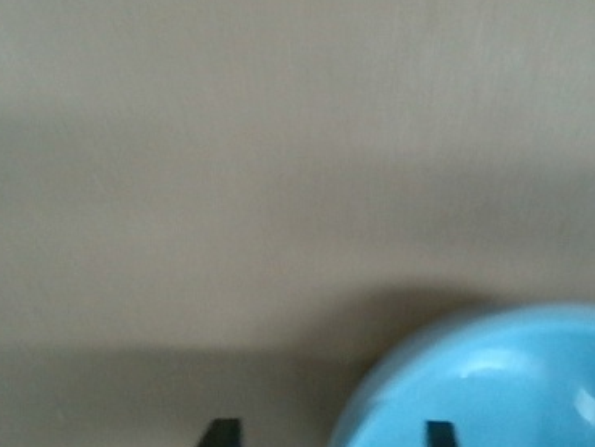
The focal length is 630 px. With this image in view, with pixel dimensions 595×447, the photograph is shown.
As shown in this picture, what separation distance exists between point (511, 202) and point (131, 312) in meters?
0.129

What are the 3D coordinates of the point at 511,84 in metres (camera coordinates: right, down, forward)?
(0.070, -0.045, 0.199)

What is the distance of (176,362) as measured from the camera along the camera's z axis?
206 millimetres

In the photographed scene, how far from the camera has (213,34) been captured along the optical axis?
190mm

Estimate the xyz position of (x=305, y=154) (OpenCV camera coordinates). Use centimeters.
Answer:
(0.3, -2.2, 19.8)

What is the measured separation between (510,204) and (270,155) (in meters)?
0.082

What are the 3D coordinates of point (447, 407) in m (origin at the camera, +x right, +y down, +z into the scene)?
(0.052, 0.063, 0.208)

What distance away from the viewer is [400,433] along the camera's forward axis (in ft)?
0.681

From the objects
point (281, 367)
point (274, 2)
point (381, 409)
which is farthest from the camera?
point (281, 367)

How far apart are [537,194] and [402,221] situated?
4.8cm

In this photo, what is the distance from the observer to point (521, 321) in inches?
7.23

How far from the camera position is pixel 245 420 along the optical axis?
21.2cm

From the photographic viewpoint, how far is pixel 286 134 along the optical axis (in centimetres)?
19.6

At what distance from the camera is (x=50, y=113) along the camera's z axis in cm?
19.0

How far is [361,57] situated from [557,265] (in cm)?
9.8

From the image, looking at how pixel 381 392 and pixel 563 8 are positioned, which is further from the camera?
pixel 563 8

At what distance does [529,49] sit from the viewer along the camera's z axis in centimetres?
19.7

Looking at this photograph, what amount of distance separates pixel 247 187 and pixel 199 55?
42 millimetres

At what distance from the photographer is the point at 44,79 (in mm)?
189

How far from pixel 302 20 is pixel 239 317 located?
95 millimetres

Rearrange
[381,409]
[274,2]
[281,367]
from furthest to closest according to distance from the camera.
[281,367] → [274,2] → [381,409]

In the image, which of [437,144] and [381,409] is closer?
[381,409]
